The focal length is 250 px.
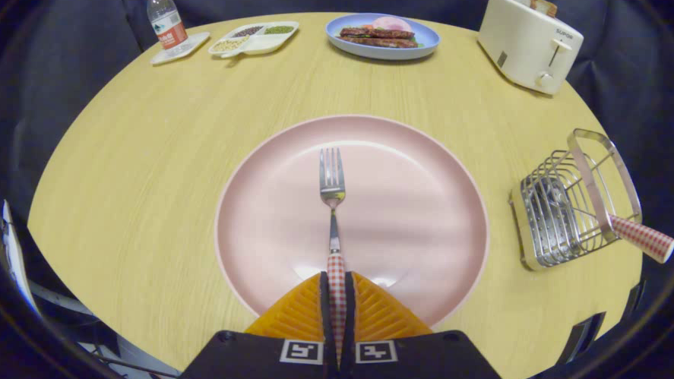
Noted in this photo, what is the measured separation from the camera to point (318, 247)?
0.170 metres

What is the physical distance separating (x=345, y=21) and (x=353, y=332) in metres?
0.519

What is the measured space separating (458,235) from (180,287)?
22.5 centimetres

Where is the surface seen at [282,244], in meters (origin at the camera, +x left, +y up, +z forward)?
(0.039, -0.046, 0.170)

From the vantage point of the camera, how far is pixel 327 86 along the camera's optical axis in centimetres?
27.9

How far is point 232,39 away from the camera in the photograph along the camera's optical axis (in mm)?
348

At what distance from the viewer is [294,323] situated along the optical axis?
0.293 ft

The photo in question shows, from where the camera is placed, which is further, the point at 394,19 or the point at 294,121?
the point at 394,19

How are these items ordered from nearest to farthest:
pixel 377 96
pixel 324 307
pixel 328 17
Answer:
pixel 324 307, pixel 377 96, pixel 328 17

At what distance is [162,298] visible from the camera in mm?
143

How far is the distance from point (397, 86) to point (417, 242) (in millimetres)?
226

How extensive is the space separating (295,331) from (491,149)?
0.256 m

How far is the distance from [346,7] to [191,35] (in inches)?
17.95

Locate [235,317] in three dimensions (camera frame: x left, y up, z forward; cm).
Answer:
(7.4, -11.0, 14.5)

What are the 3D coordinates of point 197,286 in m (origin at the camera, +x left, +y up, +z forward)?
(0.109, -0.090, 0.155)

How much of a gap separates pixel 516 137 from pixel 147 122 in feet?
1.623

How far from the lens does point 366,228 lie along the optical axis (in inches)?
6.98

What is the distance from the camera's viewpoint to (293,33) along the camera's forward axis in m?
0.390

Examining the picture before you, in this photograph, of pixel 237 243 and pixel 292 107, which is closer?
pixel 237 243

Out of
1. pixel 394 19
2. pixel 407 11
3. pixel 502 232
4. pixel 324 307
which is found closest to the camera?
pixel 324 307

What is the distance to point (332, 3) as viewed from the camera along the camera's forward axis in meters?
0.494

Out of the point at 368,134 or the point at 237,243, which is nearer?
the point at 237,243

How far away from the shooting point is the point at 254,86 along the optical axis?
0.937 feet
